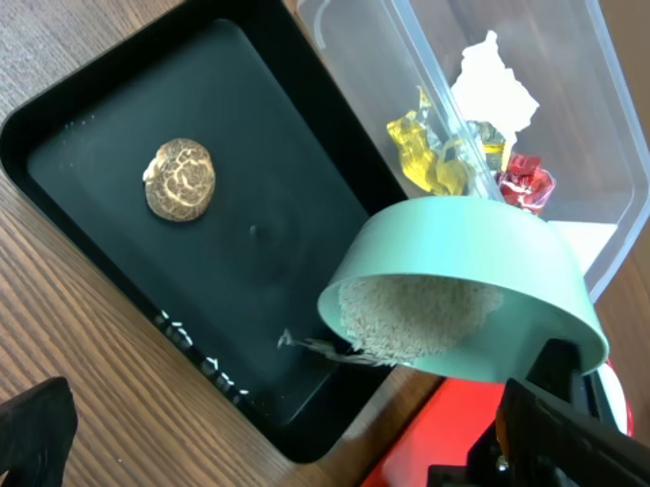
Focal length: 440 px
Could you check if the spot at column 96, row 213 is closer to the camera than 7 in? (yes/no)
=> no
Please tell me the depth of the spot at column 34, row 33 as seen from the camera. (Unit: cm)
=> 22.8 cm
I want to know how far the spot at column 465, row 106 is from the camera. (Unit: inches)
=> 14.8 in
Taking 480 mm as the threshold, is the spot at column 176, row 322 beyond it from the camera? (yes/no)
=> no
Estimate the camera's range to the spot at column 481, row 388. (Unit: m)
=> 0.431 m
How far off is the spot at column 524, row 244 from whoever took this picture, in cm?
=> 17.7 cm
